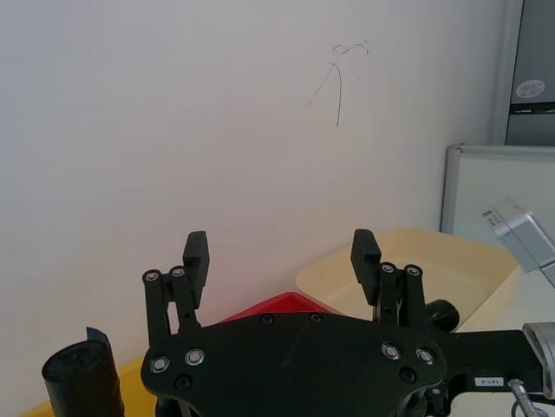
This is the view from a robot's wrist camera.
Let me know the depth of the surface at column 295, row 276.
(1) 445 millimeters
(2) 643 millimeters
(2) 643 millimeters
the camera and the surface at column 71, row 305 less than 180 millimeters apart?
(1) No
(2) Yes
(1) No
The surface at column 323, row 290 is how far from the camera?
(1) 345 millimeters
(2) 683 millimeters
(2) 683 millimeters
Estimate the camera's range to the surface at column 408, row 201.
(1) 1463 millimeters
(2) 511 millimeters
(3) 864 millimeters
(3) 864 millimeters
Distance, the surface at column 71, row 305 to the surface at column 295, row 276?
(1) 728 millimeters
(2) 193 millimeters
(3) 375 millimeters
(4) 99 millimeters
(3) 375 millimeters
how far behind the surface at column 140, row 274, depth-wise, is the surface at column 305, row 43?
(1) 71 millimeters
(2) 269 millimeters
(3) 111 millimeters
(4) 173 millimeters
(3) 111 millimeters
